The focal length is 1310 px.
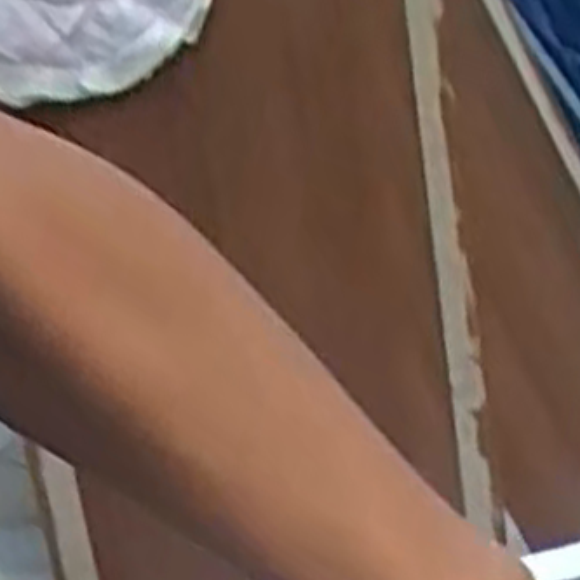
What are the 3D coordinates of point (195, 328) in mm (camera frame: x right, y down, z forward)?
(-28, 11, 383)

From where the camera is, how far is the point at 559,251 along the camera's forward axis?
1.058 meters

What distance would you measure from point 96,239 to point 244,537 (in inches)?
3.92

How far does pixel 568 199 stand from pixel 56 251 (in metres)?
0.745

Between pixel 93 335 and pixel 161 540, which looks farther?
pixel 161 540

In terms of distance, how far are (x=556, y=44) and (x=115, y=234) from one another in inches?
36.11

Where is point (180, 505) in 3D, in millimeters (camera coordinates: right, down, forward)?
(-34, 67, 401)

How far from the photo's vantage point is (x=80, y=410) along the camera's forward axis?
0.397 metres

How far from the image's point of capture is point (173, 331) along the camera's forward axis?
1.252ft

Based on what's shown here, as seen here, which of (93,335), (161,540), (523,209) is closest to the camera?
(93,335)

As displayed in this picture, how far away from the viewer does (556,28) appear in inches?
49.76

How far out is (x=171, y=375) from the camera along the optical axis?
38.1cm

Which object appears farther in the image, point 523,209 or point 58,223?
point 523,209

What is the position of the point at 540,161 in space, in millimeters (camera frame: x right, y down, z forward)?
(200, -102, 1065)

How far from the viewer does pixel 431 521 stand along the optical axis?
394 mm

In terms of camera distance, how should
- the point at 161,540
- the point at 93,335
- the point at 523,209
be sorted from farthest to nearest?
the point at 523,209 → the point at 161,540 → the point at 93,335

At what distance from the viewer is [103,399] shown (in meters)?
0.387

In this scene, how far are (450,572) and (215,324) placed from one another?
101 mm

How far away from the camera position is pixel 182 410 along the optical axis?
0.382 metres

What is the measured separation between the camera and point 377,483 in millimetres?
393

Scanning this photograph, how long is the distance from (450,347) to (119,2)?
298 mm

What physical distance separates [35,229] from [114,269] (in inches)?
0.99
